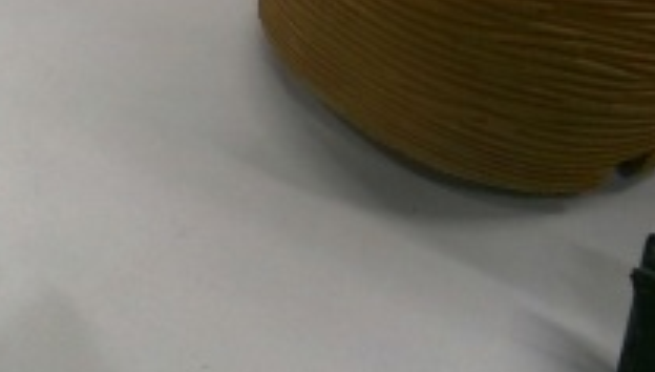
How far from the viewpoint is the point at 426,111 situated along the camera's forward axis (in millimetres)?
107

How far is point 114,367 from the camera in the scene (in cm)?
9.3

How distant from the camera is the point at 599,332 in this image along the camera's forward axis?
10.7 centimetres

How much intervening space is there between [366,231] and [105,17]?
0.076 m

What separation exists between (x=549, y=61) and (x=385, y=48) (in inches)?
0.88

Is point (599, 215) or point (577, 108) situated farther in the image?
point (599, 215)

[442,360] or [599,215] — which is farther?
[599,215]

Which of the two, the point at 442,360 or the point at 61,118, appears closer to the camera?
the point at 442,360

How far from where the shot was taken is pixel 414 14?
0.325 ft

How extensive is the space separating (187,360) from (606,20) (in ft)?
0.234

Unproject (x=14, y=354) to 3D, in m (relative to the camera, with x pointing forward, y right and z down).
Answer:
(0.092, -0.045, 0.024)

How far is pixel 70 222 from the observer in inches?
4.26

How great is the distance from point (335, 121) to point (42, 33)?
2.56 inches

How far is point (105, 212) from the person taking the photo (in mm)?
110

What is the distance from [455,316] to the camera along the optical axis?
4.15 inches

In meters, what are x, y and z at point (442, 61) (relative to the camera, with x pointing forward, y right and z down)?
(0.101, 0.016, -0.017)

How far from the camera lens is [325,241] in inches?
4.41

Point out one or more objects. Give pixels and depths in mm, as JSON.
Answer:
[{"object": "boot", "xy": [568, 17], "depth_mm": 94}]
